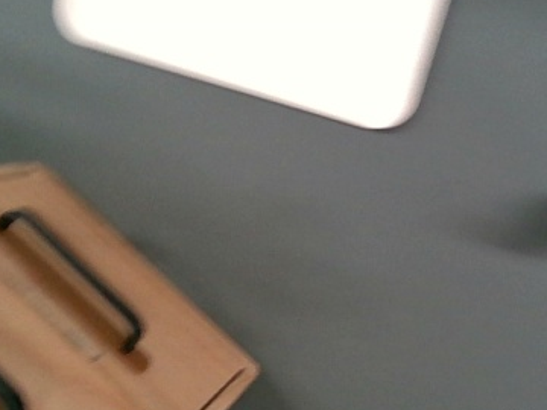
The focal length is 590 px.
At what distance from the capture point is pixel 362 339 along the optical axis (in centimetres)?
61.1

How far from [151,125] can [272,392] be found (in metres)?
0.322

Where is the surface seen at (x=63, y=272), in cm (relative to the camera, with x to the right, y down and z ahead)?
(-19.4, 6.4, 57.9)

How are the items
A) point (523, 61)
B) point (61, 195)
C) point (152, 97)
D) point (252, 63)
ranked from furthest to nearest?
point (61, 195) → point (152, 97) → point (252, 63) → point (523, 61)

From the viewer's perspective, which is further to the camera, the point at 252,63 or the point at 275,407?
the point at 275,407

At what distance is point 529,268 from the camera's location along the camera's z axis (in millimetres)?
540

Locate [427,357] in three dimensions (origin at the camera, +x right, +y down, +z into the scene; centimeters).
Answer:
(16.1, 16.0, 59.0)

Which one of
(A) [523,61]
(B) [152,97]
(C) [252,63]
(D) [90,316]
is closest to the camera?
(A) [523,61]

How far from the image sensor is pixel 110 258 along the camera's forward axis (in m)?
0.648

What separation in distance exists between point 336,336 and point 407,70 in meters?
0.285

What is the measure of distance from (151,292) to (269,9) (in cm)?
31.6

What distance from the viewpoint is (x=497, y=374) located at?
56.8 centimetres

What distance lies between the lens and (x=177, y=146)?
0.643 meters

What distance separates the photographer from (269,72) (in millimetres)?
591

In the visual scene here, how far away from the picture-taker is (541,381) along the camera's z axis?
0.554m

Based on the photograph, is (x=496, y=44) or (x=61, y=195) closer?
(x=496, y=44)

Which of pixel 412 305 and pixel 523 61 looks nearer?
pixel 523 61

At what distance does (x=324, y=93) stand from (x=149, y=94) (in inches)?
7.48

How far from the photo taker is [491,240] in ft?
1.797

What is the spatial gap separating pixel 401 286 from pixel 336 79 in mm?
217

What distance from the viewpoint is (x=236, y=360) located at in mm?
640

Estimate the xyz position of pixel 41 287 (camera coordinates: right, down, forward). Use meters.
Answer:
(-0.204, 0.074, 0.552)

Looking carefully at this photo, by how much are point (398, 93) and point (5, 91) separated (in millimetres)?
441
